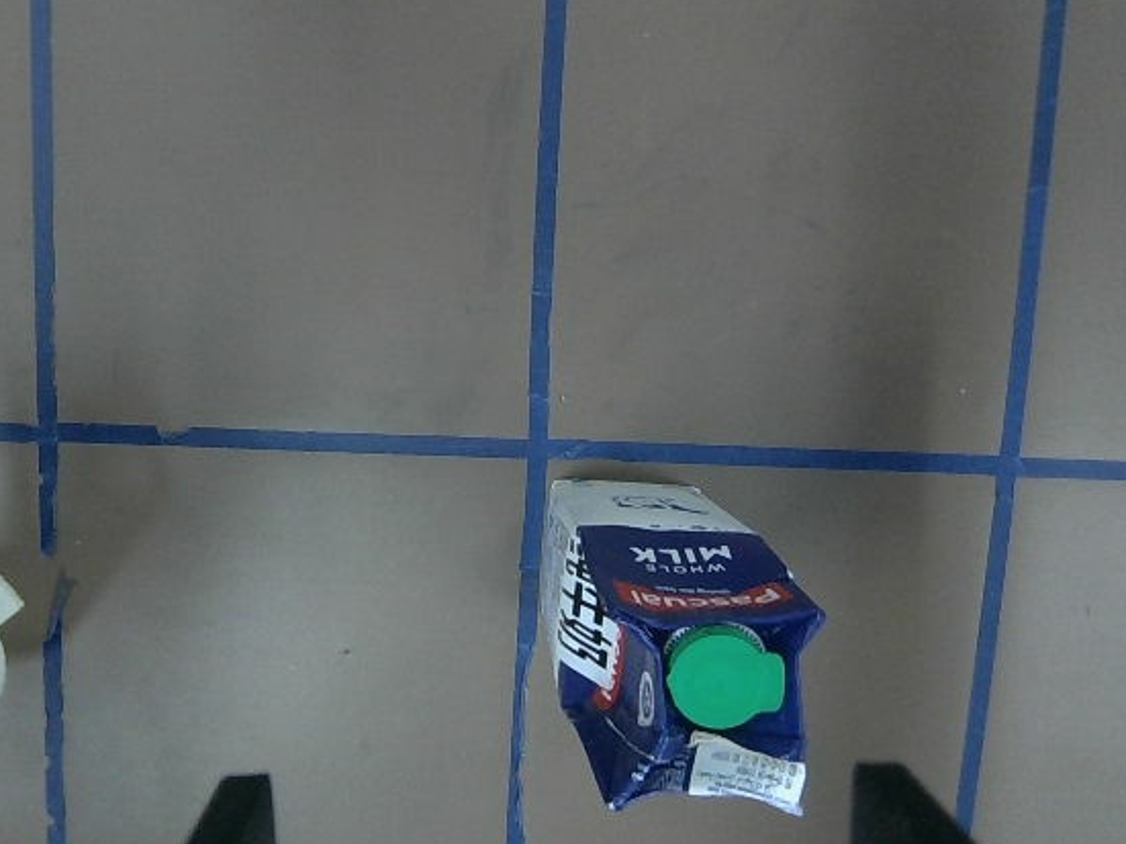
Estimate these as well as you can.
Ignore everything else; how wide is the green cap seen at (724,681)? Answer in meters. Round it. ~0.03 meters
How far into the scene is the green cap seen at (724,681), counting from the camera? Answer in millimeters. ~291 millimeters
